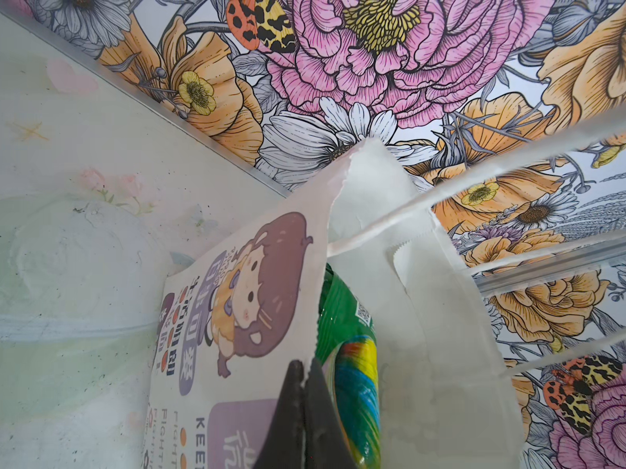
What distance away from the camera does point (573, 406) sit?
57.8cm

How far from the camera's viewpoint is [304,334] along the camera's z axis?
0.313 ft

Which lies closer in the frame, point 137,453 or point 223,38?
point 137,453

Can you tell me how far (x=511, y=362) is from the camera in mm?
682

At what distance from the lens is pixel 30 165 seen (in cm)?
26.0

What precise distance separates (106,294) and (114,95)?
262 millimetres

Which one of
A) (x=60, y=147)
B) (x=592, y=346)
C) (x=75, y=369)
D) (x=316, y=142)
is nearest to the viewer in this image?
(x=75, y=369)

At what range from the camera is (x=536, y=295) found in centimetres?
69.8

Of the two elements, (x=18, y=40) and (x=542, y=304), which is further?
(x=542, y=304)

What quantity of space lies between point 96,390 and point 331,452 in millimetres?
279

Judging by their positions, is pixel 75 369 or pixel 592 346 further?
pixel 592 346

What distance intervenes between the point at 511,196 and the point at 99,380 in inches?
26.88

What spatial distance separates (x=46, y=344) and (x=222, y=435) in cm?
21.2

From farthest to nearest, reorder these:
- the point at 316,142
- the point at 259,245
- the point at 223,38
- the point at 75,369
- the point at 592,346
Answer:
the point at 592,346 > the point at 316,142 > the point at 223,38 > the point at 75,369 > the point at 259,245

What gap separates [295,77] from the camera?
37.3cm

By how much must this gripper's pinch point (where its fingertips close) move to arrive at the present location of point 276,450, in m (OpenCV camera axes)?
(-0.005, -0.002, -0.035)

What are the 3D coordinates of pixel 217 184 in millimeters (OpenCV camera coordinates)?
(-153, -75, 411)

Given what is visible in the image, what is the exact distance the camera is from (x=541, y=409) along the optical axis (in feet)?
2.005

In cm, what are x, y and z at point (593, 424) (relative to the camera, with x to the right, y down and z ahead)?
(55.3, 34.9, 54.9)

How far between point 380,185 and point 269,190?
1.033 feet

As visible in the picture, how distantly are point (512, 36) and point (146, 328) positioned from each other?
536mm

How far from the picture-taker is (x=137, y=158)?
0.340m

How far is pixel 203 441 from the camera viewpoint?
0.462 feet

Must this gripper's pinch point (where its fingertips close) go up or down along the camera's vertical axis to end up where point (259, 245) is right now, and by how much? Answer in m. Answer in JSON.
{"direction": "up", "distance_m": 0.042}

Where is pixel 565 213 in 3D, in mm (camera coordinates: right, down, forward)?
(520, -41, 557)

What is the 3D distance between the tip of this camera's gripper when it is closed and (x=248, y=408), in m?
0.036

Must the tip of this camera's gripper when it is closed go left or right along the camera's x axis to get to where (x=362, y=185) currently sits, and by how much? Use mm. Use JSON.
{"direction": "right", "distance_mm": 41}
